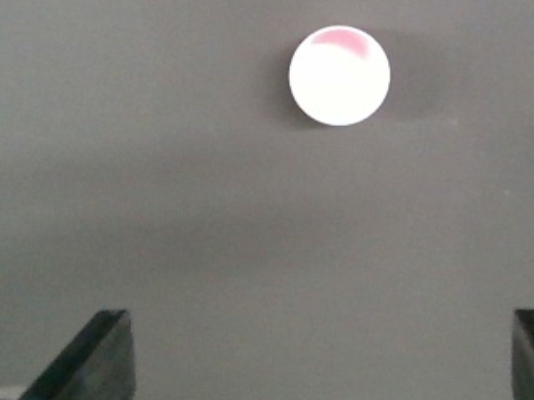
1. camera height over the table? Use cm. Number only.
56.5
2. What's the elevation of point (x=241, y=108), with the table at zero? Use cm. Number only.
0.0
